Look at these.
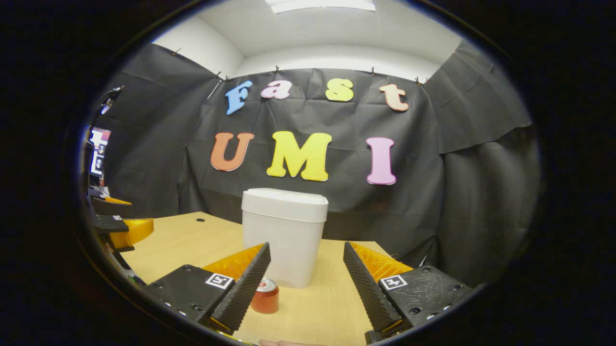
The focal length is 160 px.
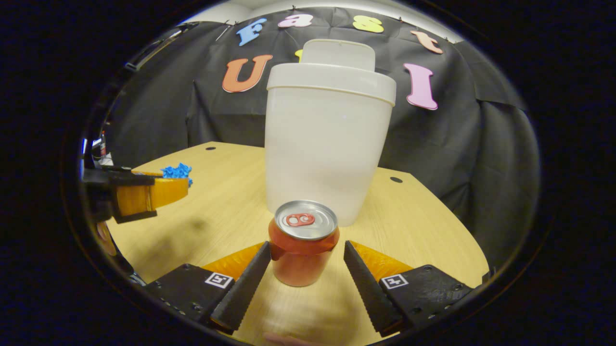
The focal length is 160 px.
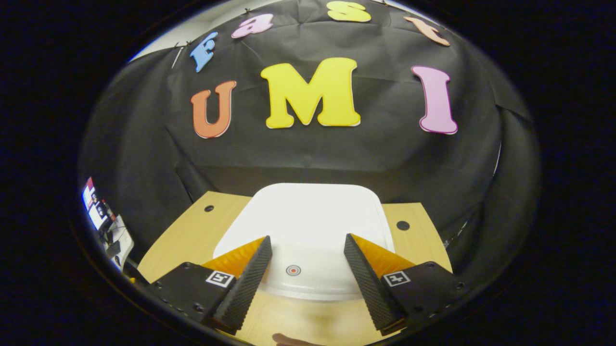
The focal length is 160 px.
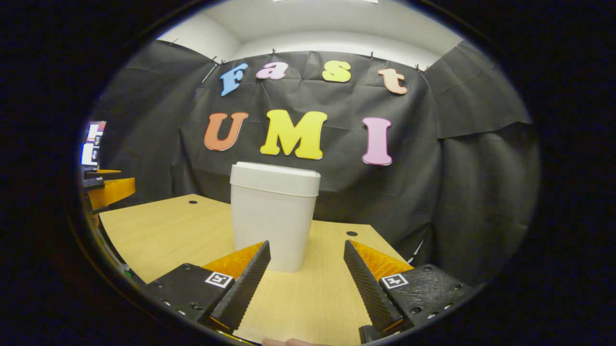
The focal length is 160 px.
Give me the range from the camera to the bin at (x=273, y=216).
0.308 meters
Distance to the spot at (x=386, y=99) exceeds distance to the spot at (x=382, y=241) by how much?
0.168 meters
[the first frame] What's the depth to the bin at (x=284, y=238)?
0.316 meters
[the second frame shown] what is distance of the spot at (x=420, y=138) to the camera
0.571 meters
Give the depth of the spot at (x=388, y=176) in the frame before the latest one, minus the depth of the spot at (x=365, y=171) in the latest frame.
-0.225 meters
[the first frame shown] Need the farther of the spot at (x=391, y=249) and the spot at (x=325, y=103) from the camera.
the spot at (x=325, y=103)
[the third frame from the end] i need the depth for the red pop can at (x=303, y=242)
0.109 meters
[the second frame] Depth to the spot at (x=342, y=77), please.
0.160 meters
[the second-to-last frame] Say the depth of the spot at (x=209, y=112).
0.552 meters
